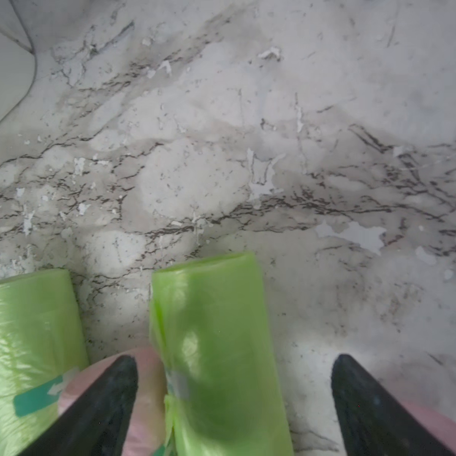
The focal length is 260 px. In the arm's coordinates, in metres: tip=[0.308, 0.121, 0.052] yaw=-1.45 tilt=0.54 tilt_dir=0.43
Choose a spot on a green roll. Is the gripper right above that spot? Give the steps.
Green roll: pixel (215, 355)
Spot straight below the gripper: (231, 365)
Offset right in the picture ≈ -0.006 m
Offset up in the picture ≈ 0.004 m
Picture right, in the arm's axes = (cos(yaw), sin(yaw)) = (cos(-1.45), sin(-1.45)) = (0.121, -0.993)
Picture up, in the arm's axes = (-sin(yaw), cos(yaw)) = (0.993, 0.121)
Move = offset right × picture right + offset up × picture up = -0.006 × (0.121, -0.993) + 0.004 × (0.993, 0.121) = (0.003, 0.006) m
New position = tip + move = (0.308, 0.121) + (0.003, 0.006) = (0.311, 0.127) m
Length of the move = √(0.003² + 0.006²) = 0.007 m
Lined up (within 0.02 m)? 0.007 < 0.02, so yes
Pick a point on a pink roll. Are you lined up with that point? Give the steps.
Pink roll: pixel (145, 395)
Spot straight below the gripper: (231, 365)
Offset right in the picture ≈ -0.043 m
Offset up in the picture ≈ -0.022 m
Picture right, in the arm's axes = (cos(yaw), sin(yaw)) = (cos(-1.45), sin(-1.45)) = (0.121, -0.993)
Picture up, in the arm's axes = (-sin(yaw), cos(yaw)) = (0.993, 0.121)
Move = offset right × picture right + offset up × picture up = -0.043 × (0.121, -0.993) + (-0.022) × (0.993, 0.121) = (-0.027, 0.040) m
New position = tip + move = (0.308, 0.121) + (-0.027, 0.040) = (0.281, 0.161) m
Length of the move = √((-0.027)² + 0.040²) = 0.048 m
Lined up (within 0.02 m)? 0.048 ≥ 0.02, so no
